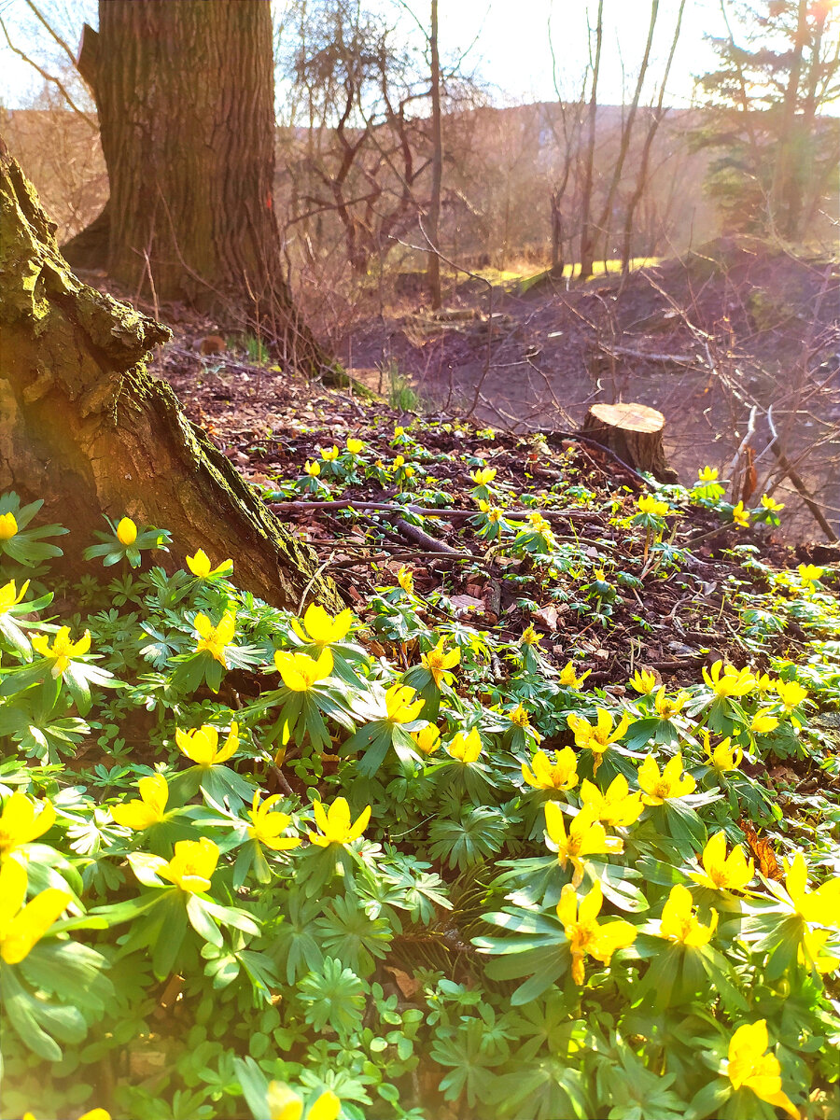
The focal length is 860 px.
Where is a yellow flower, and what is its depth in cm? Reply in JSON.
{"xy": [590, 929], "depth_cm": 33.6}
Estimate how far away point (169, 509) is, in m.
0.50
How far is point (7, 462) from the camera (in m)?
0.47
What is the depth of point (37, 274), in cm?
45.0
